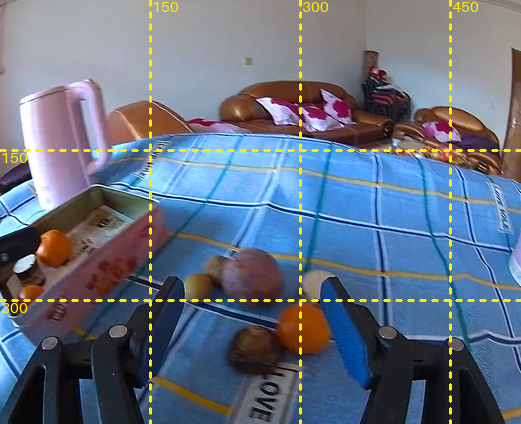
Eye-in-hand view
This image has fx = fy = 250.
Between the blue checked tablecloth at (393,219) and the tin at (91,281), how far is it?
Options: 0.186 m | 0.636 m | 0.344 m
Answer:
0.344 m
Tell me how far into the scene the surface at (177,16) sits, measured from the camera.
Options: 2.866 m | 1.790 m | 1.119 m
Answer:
1.790 m
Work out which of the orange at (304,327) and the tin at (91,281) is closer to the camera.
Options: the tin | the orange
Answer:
the orange
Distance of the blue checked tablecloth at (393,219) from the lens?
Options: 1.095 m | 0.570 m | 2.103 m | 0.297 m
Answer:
0.297 m
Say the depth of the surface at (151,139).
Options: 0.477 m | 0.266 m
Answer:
0.477 m
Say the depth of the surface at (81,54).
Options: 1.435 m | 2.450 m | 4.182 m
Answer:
1.435 m
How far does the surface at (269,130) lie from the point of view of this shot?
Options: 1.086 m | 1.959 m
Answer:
1.959 m
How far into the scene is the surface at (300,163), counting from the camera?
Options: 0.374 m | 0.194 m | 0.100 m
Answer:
0.374 m
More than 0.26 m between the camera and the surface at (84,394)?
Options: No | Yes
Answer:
No
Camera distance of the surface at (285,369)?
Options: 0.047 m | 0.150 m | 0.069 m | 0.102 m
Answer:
0.150 m
